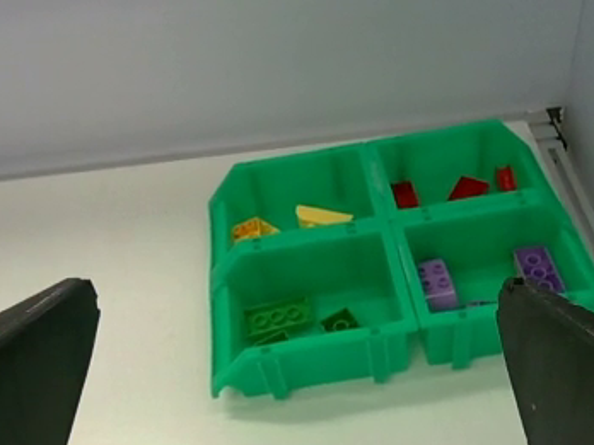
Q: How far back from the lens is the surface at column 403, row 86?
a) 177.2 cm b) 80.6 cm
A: b
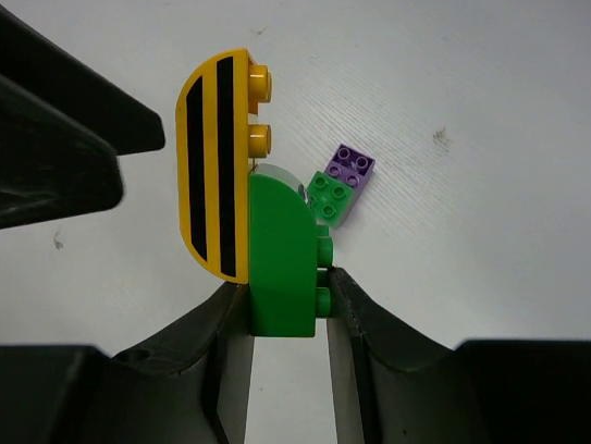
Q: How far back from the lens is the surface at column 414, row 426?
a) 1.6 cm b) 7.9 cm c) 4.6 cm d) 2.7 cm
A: c
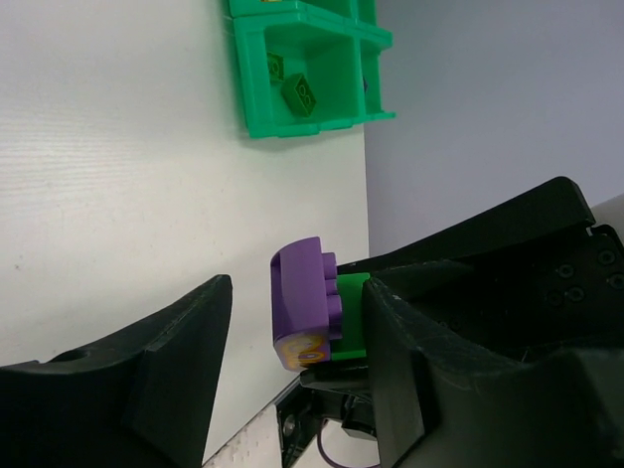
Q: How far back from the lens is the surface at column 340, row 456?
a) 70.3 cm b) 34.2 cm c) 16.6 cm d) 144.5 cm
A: a
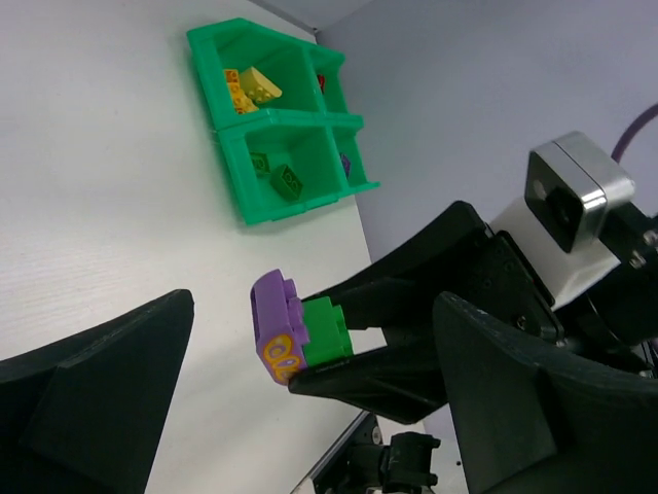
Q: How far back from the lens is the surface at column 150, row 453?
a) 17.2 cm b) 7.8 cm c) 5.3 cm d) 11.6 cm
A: d
